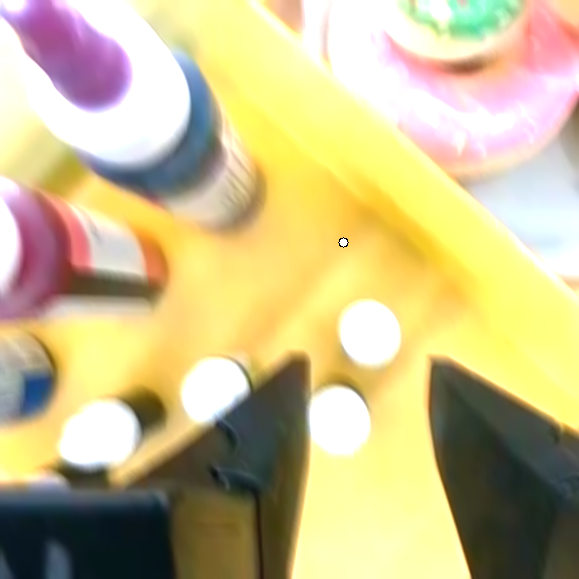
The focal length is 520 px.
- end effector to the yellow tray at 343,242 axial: 4 inches
